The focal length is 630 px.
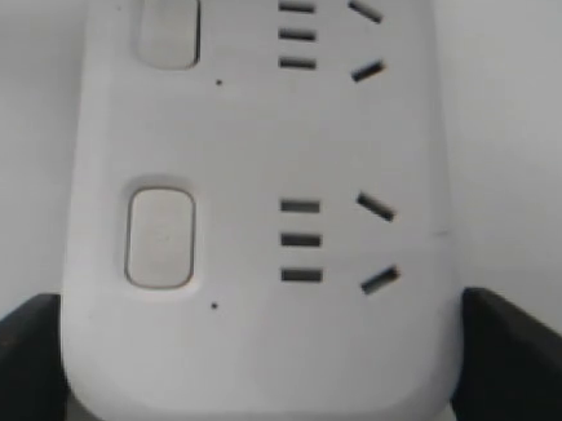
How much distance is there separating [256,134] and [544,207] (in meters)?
0.08

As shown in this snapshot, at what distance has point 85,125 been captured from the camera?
0.369 ft

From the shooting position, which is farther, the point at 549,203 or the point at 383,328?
the point at 549,203

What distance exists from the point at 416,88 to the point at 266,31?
0.03 meters

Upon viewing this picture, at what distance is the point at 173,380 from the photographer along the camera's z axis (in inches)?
4.00

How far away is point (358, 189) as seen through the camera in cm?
11.6

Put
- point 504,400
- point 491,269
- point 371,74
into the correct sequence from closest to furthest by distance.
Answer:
point 504,400 < point 371,74 < point 491,269

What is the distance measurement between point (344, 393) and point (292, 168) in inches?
1.56

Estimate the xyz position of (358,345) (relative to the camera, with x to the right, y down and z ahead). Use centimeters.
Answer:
(1.3, 2.3, 10.8)

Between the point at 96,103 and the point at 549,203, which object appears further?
the point at 549,203

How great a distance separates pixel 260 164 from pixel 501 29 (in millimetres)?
90

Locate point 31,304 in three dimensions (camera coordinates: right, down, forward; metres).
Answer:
(-0.045, 0.017, 0.113)

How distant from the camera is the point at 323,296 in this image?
11.0 cm

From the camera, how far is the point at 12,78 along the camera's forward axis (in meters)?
0.14

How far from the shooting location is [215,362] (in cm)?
10.3

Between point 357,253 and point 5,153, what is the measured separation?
7.9 centimetres

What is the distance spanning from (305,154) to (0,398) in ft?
0.21

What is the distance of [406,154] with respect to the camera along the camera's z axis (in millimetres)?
121

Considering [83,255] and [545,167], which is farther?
[545,167]

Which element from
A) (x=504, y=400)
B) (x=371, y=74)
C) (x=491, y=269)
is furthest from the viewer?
(x=491, y=269)

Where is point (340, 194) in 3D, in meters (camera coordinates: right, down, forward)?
(0.011, -0.003, 0.115)

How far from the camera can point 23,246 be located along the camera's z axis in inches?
5.20

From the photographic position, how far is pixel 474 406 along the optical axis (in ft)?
0.38
